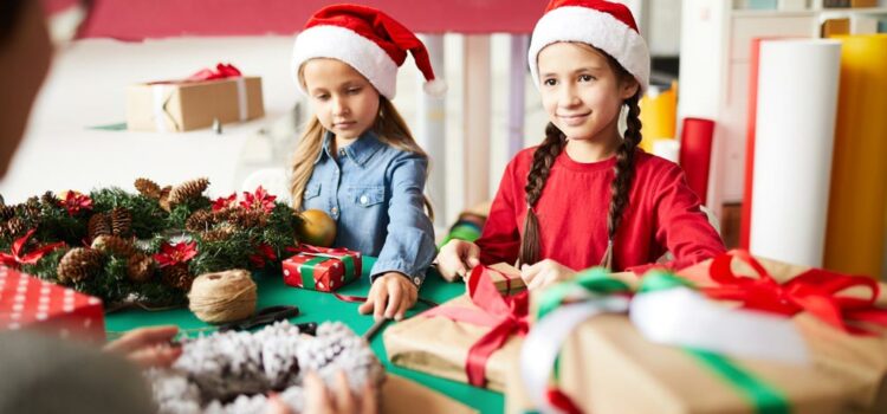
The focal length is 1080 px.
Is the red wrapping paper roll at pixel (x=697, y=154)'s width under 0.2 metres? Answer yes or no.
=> Yes
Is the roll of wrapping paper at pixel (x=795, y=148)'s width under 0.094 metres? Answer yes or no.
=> No
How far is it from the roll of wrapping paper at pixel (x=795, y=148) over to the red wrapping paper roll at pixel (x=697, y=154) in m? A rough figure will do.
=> 0.3
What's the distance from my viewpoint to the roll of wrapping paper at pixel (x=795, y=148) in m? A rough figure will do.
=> 2.4
